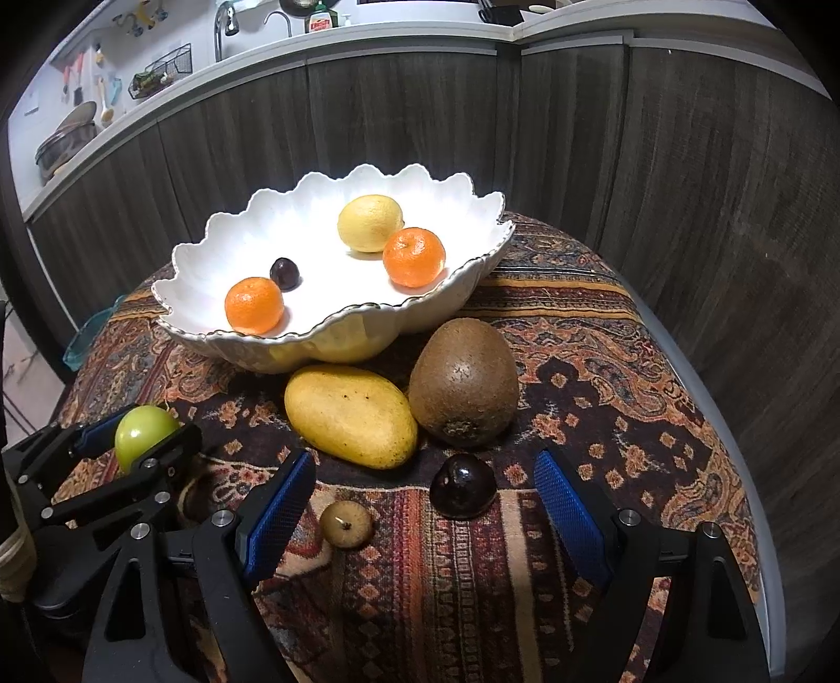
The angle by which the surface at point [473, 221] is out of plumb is 38 deg.
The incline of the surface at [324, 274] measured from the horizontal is 3 deg.
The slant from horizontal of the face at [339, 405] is 12 deg.
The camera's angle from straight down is 47 deg.
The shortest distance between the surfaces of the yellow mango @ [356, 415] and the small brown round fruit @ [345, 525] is 1.8 cm.
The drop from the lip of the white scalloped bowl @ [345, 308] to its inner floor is 6.3 cm.
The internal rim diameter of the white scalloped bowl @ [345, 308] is 27.7 cm.
